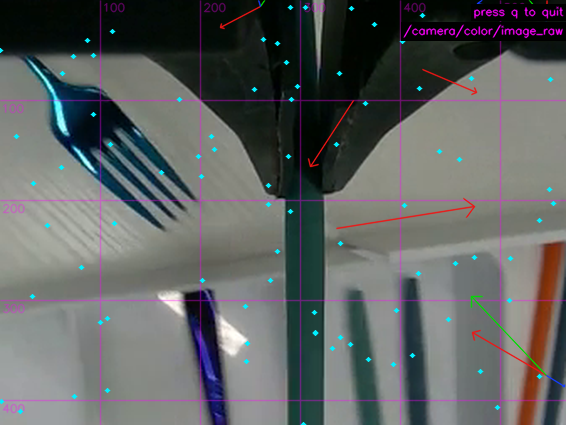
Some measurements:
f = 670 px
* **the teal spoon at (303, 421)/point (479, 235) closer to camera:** teal spoon at (303, 421)
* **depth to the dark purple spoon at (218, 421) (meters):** 0.255
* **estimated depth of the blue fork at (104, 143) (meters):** 0.236
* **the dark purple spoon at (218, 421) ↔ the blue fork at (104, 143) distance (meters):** 0.114
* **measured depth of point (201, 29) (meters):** 0.033
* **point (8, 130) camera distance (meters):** 0.226
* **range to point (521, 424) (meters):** 0.303
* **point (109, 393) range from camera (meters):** 0.241
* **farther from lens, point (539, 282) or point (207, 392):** point (539, 282)
